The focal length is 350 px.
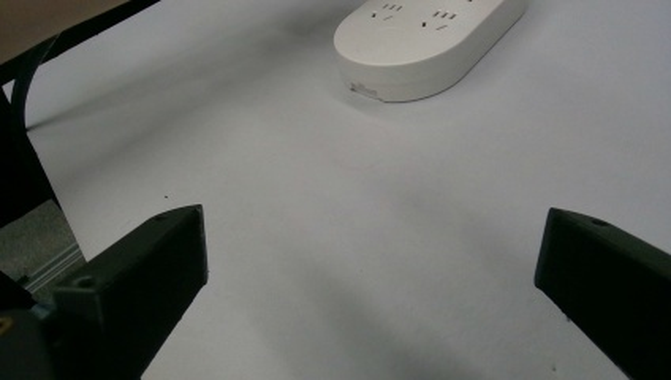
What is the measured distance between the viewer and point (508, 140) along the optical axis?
19.6 cm

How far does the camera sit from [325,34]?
32.2 centimetres

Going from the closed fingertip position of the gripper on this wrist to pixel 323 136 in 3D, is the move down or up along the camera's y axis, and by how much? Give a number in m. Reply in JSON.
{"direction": "up", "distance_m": 0.043}

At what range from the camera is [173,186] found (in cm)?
24.4

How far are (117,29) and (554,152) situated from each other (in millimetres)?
557

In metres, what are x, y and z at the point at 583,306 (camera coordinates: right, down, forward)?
(0.056, 0.026, 0.077)

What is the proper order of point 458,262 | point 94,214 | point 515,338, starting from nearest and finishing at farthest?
point 515,338, point 458,262, point 94,214

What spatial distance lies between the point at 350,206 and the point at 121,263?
0.459ft

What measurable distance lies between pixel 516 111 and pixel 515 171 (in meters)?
0.048

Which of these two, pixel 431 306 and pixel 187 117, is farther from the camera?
pixel 187 117

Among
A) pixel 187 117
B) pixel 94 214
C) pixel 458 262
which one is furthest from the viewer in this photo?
pixel 187 117

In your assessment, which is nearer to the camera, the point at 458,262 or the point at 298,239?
the point at 458,262

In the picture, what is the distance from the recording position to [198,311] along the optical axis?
0.179 m

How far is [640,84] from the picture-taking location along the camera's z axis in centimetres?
19.6

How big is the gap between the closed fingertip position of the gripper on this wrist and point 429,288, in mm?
68

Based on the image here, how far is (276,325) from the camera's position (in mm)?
164

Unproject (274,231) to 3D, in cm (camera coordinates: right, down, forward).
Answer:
(-3.5, 2.4, 19.8)

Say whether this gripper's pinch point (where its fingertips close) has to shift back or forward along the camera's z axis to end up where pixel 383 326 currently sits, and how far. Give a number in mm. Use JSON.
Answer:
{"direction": "forward", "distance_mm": 39}

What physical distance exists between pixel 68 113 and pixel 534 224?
0.430 m

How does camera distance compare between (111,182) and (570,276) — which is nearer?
(570,276)

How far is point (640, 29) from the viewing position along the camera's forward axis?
0.223 meters

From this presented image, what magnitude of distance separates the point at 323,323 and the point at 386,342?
3.0 centimetres

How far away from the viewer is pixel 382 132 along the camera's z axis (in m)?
0.225

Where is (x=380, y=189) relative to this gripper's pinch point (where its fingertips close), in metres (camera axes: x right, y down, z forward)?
(0.017, -0.007, 0.085)

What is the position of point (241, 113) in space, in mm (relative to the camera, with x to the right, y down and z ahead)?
(-76, -62, 278)

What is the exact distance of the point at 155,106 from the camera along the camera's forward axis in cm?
32.0
